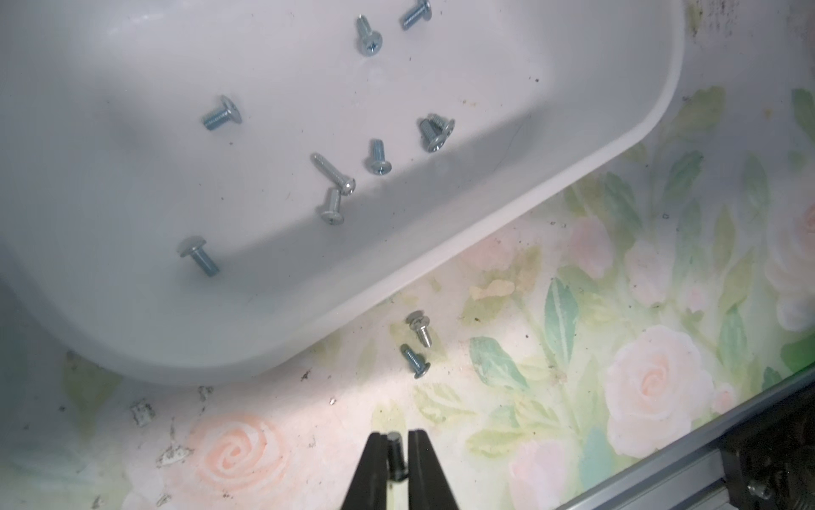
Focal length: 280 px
Operator: How far does the hand need to go straight ahead to be even with the screw at x=225, y=114, in inches?
Robot: Close to 3.5 in.
Operator: What lateral offset separates the screw at x=225, y=114 from the gripper's fingertips, in inches?
Robot: Just about 3.2 in to the left.
